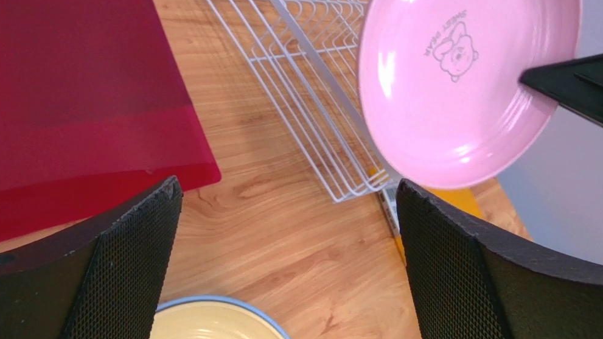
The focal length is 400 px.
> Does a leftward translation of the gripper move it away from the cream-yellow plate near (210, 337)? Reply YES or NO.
NO
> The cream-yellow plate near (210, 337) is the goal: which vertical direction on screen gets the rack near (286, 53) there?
down
